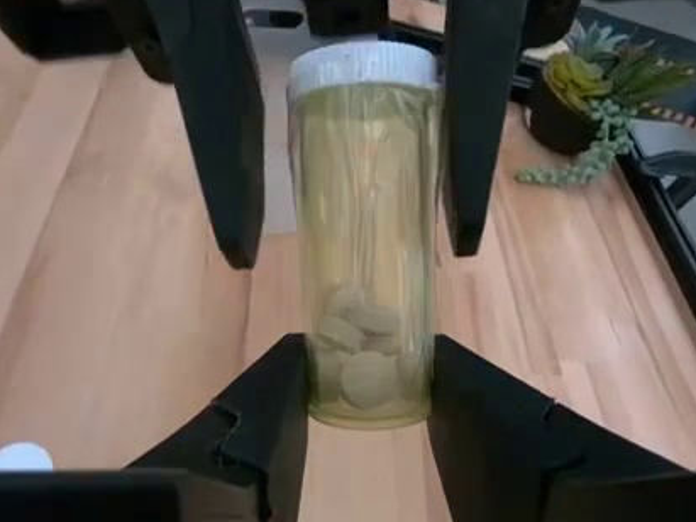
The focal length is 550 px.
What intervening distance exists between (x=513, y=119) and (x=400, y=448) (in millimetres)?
404

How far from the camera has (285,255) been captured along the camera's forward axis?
393mm

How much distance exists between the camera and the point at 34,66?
0.430m

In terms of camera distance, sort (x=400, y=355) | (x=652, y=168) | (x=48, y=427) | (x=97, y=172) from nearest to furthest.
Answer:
1. (x=400, y=355)
2. (x=48, y=427)
3. (x=97, y=172)
4. (x=652, y=168)

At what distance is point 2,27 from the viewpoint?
0.435 feet

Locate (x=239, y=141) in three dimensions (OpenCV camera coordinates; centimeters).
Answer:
(-1.9, -2.0, 9.3)

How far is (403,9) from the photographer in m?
0.659

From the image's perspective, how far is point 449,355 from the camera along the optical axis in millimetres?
95

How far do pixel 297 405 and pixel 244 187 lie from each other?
37 millimetres

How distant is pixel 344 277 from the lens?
93 millimetres

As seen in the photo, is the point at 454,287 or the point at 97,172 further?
the point at 454,287

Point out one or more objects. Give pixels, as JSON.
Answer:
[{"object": "clear yellowish medicine bottle", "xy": [363, 243]}]

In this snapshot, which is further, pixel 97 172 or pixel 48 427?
pixel 97 172

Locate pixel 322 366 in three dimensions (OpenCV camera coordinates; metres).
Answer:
(-0.005, 0.018, 0.095)

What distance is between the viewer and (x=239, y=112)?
0.311 feet

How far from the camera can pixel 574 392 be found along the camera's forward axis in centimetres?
39.8

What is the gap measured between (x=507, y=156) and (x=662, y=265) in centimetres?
17.5

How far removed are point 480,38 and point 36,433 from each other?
28.4 centimetres
